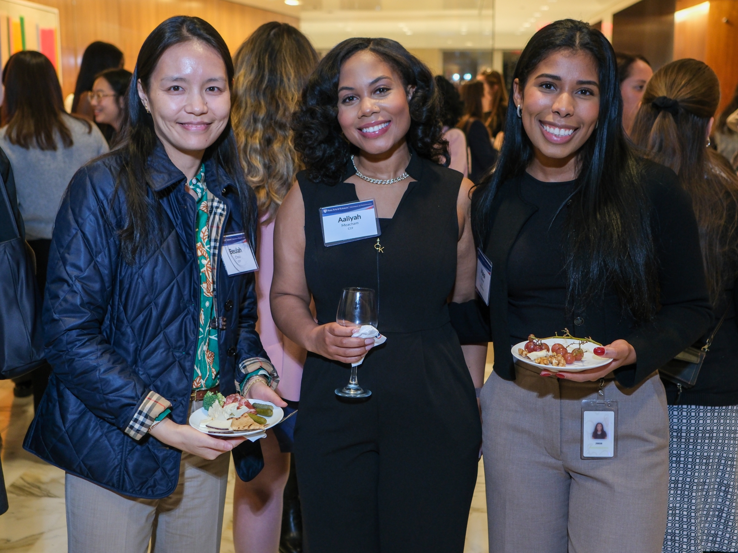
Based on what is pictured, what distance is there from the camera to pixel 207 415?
1649 mm

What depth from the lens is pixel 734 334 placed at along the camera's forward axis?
2152mm

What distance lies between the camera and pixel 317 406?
1872 millimetres

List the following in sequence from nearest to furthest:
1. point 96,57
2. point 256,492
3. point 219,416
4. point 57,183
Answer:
1. point 219,416
2. point 256,492
3. point 57,183
4. point 96,57

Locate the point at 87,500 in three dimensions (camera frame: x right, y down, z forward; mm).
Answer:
(-675, 537, 1639)

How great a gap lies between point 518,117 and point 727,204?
717 mm

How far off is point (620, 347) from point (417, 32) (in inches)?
347

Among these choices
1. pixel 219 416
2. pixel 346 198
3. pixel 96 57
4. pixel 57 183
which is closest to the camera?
pixel 219 416

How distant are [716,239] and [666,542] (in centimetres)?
97

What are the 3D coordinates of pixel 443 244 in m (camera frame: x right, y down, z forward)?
(0.21, -0.09, 1.92)

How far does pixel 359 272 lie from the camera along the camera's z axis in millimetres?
1872

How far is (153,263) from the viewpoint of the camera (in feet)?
5.32

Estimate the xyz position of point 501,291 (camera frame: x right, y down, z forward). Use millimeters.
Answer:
(359, 40, 1834)

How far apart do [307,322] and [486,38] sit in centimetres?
873

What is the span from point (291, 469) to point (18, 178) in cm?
223

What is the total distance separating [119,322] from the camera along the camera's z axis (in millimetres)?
1617

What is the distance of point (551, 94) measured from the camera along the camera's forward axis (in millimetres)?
1791

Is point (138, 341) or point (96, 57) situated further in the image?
point (96, 57)

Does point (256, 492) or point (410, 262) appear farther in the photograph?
point (256, 492)

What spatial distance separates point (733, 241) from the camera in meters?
2.06

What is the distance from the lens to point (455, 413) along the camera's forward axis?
1859mm

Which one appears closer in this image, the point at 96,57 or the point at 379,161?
the point at 379,161

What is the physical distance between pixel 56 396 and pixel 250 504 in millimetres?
1036
